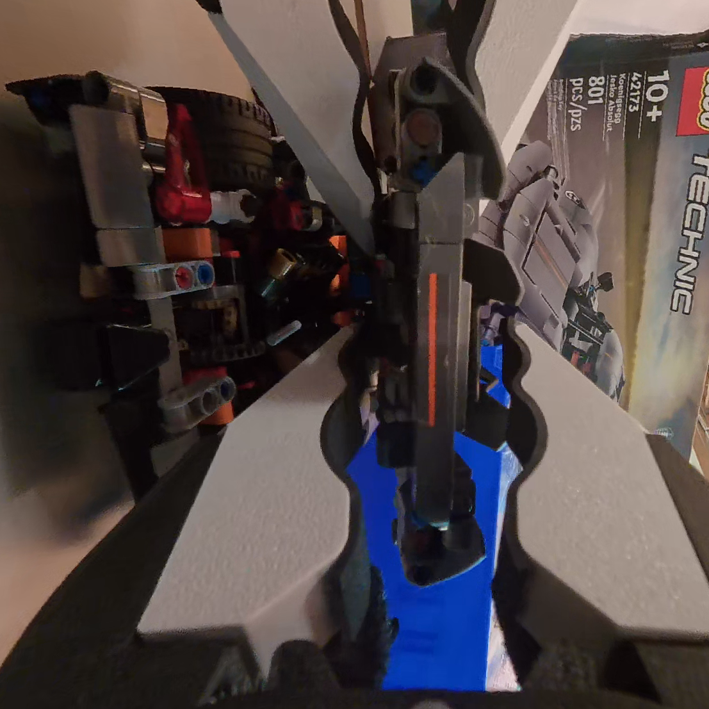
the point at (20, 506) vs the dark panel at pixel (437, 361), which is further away The point at (20, 506).
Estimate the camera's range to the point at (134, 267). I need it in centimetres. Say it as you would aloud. Thirteen centimetres.
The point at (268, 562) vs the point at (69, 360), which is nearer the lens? The point at (268, 562).
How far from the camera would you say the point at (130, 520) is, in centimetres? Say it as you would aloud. Eight centimetres.
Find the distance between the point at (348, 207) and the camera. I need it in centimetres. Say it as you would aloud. Thirteen centimetres.
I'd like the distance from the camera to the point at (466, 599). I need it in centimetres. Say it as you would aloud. Twenty-four centimetres.
